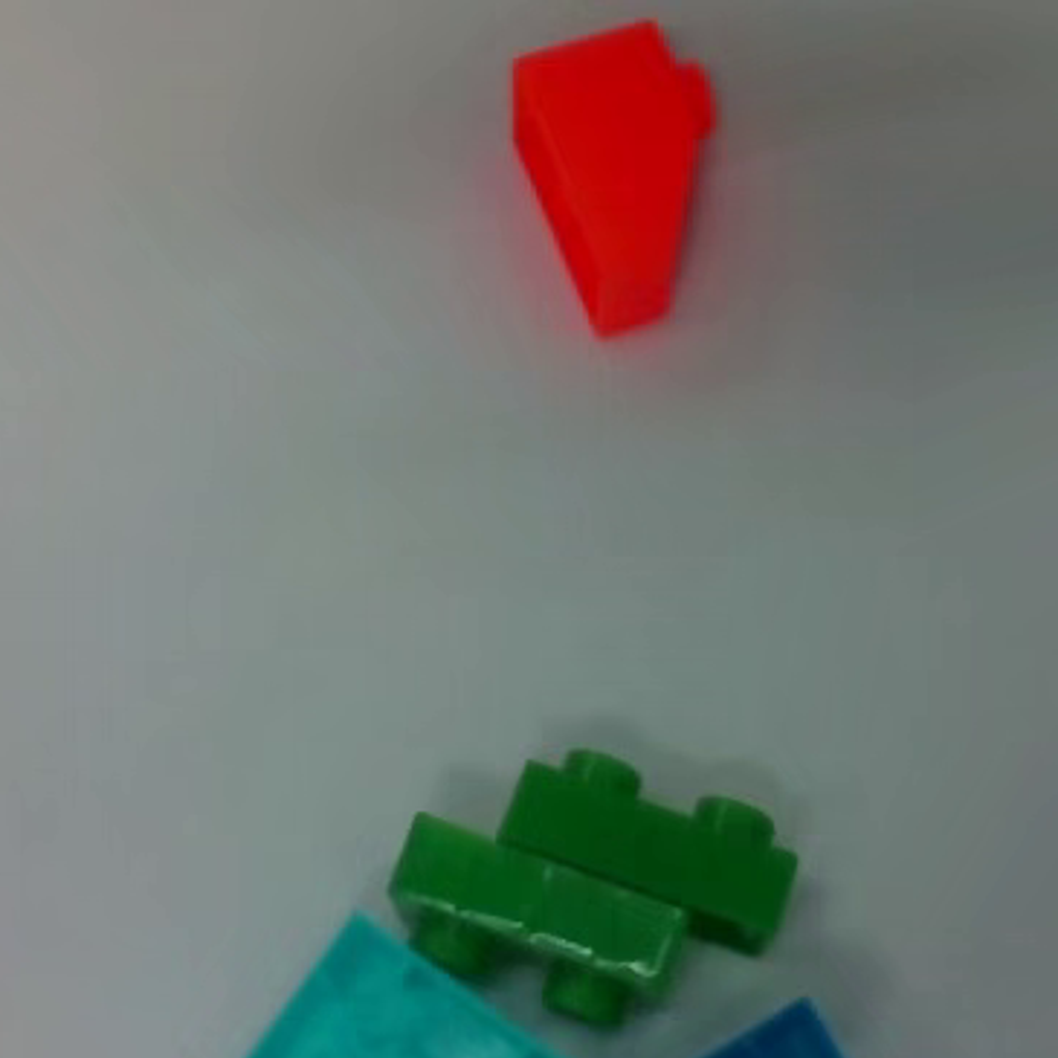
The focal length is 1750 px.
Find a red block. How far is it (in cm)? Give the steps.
Location: (615, 114)
Edges: (542, 203), (696, 152)
Apparent size = √((696 − 542)² + (203 − 152)²) = 162 px
Physical size ≈ 2.0 cm
Distance from the camera = focal length × physical size / apparent size = 1750 × 2.0 / 162 = 21.6 cm
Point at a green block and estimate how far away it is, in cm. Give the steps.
Location: (711, 862)
Edges: (518, 791), (791, 897)
Apparent size = √((791 − 518)² + (897 − 791)²) = 293 px
Physical size ≈ 3.1 cm
Distance from the camera = focal length × physical size / apparent size = 1750 × 3.1 / 293 = 18.5 cm
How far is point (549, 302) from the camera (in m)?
0.220
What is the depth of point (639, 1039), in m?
0.192
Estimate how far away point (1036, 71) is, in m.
0.231
